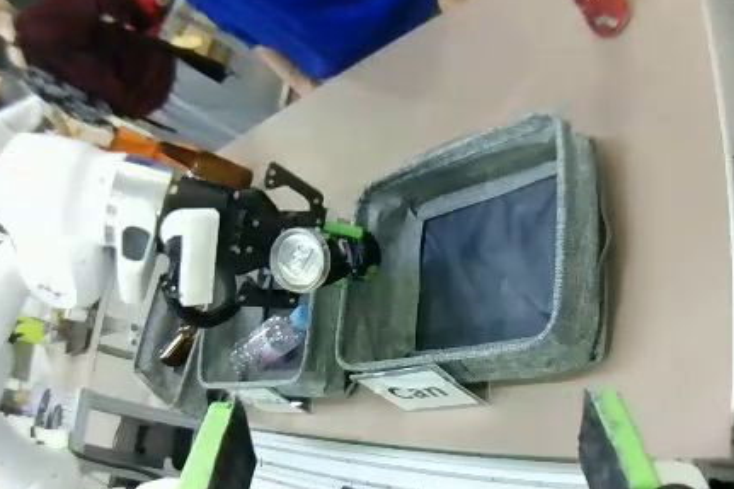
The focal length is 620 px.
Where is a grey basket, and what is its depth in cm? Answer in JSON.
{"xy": [472, 171], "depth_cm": 64.7}
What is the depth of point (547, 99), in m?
0.649
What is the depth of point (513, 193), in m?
0.633
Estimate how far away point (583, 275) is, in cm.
48.0
